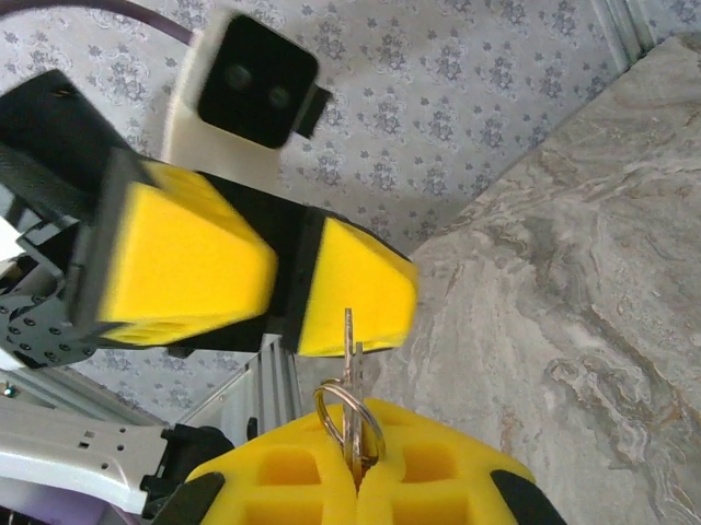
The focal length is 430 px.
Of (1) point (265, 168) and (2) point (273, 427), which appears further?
(2) point (273, 427)

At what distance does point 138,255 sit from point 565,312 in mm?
397

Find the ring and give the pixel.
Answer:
[348,421]

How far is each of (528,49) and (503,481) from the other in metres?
0.708

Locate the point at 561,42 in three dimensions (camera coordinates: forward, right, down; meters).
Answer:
(0.633, 0.313, -0.331)

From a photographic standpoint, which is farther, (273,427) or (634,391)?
(273,427)

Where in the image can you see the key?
(348, 341)

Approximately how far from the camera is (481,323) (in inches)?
18.18

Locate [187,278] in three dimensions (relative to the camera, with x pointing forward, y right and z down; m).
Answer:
(0.096, -0.037, 0.003)

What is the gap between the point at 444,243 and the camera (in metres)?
0.607

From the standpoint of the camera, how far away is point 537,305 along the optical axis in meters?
0.429

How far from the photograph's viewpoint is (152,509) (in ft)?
1.206

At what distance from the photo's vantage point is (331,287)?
0.503 ft

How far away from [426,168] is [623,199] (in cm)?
29.3

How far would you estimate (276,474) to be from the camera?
0.237 feet

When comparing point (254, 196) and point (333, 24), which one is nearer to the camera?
point (254, 196)

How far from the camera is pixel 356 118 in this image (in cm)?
61.8

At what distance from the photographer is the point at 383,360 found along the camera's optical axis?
52.5cm

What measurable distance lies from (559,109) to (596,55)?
93 mm
